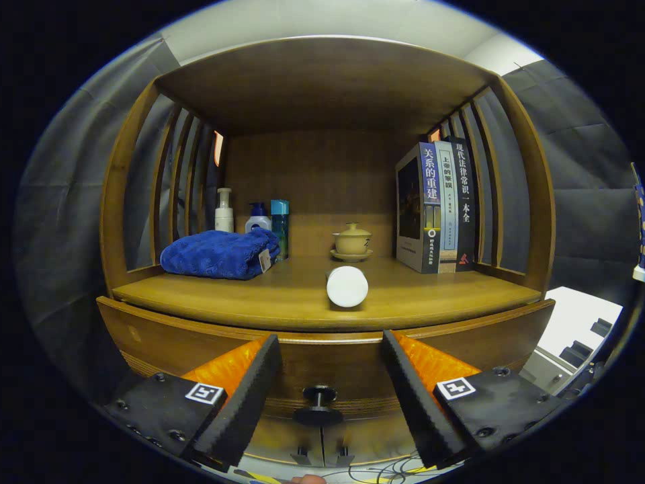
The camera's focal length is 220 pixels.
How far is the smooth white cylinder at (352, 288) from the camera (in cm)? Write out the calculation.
Real span ≈ 3.8 cm
Edge pixels: (326, 288), (368, 288)
Span in the image = 368 - 326 = 42 px
Distance = focal length × real span / span in the image = 220 × 3.8 / 42 = 19.9 cm
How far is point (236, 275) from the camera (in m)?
0.28
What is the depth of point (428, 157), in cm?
30.9
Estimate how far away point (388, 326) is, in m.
0.17
